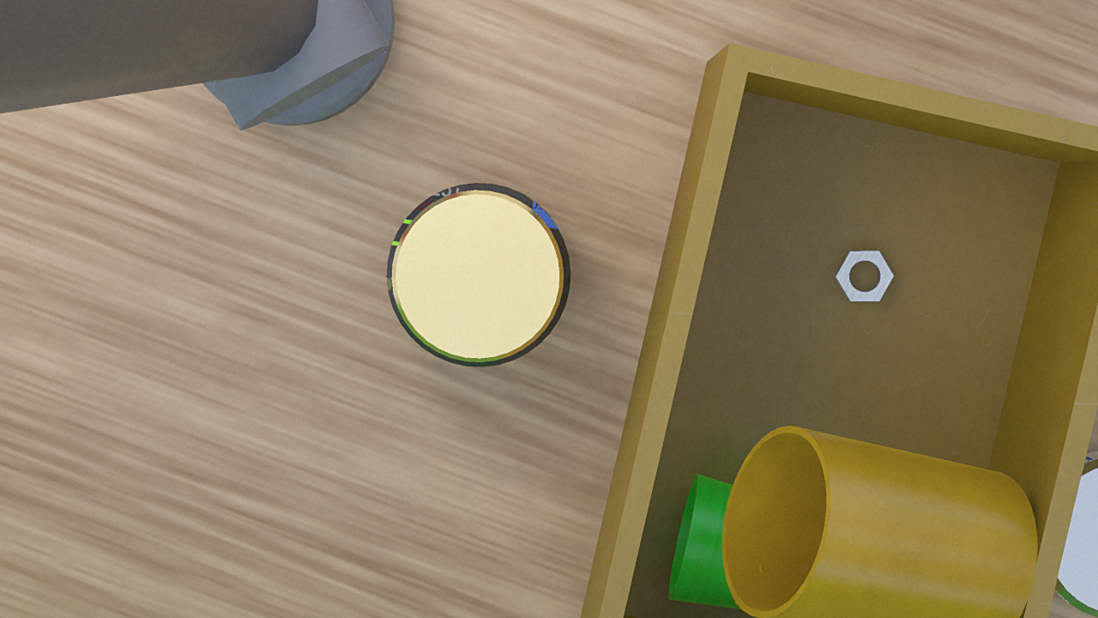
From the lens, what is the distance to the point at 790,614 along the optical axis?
116.9 centimetres

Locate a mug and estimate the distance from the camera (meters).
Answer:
(873, 533), 1.158 meters

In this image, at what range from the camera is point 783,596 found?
121.8 cm

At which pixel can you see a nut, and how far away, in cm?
(880, 281), 134.6 cm

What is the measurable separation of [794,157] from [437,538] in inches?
10.67

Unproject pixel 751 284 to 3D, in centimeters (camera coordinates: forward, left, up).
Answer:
(135.9, -10.5, 1.3)

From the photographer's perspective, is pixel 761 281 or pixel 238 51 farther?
pixel 761 281

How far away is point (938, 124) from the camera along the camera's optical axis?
125.6 centimetres

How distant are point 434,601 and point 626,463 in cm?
16.7

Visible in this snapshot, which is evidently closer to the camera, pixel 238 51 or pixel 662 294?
pixel 238 51

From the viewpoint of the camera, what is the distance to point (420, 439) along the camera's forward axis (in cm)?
136.6

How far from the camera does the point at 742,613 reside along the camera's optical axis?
1.37 metres

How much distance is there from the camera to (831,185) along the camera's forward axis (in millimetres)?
1357

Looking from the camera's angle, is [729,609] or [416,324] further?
[729,609]

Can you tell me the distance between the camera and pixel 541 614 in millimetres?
1370

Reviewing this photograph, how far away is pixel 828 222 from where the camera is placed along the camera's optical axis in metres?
1.36

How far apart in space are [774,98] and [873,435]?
0.18 meters

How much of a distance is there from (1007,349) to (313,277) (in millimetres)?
362

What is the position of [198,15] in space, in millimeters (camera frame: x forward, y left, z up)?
(1013, 135, 113)
